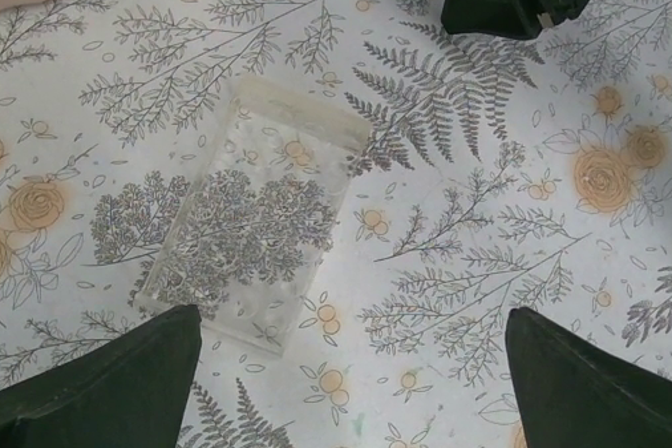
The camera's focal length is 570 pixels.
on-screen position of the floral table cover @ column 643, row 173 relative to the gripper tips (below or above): Above.
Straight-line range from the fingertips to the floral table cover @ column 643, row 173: 297 millimeters.
